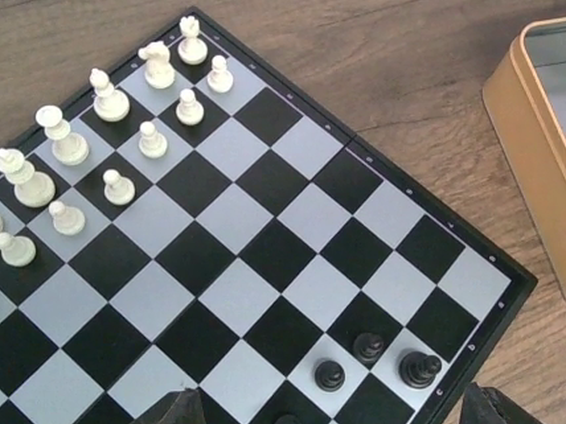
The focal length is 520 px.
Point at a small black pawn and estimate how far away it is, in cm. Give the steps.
Position in the image: (418, 369)
Edges: (420, 353), (420, 387)
Span in the image = 387 - 353 = 34 px
True span ~ 1.8 cm
Depth = focal length * true span / span in the image = 520 * 1.8 / 34 = 27.5 cm
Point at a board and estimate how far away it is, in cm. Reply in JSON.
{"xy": [267, 243], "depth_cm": 29.3}
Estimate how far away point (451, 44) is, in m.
0.381
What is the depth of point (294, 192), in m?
0.306
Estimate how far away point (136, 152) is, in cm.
30.1
